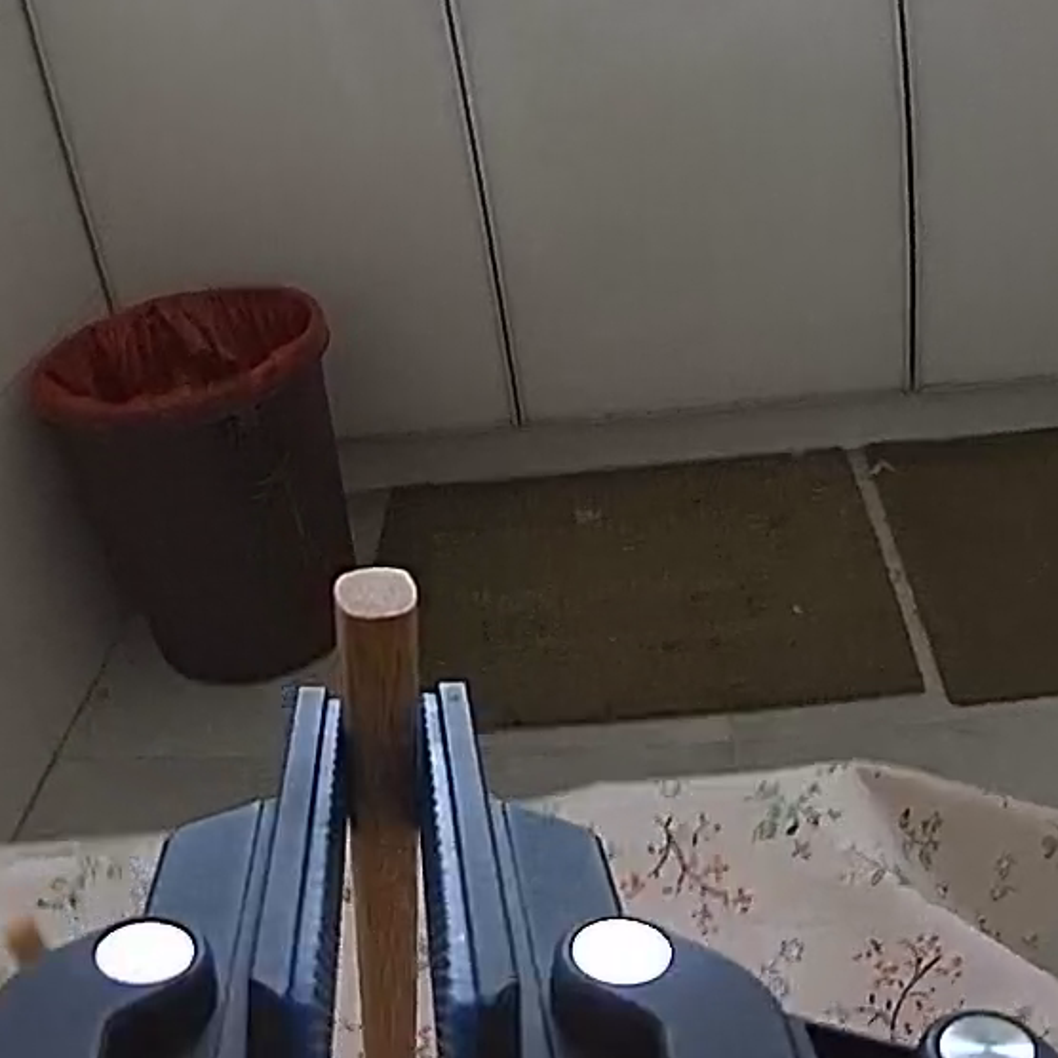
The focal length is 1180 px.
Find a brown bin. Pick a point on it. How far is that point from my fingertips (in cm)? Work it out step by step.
Where the fingertips would meet: at (392, 765), depth ≈ 12.9 cm
Brown bin: at (210, 478), depth ≈ 93.7 cm
Forward = object depth - fingertip depth = 93.7 - 12.9 = 80.8 cm
Right of the fingertips ≈ -13.9 cm
Down from the fingertips ≈ -0.7 cm
Distance = √(forward² + right² + down²) = √(80.8² + (-13.9)² + (-0.7)²) = 82.0 cm
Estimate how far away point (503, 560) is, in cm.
113.9
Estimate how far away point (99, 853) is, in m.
0.535
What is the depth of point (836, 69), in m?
0.950
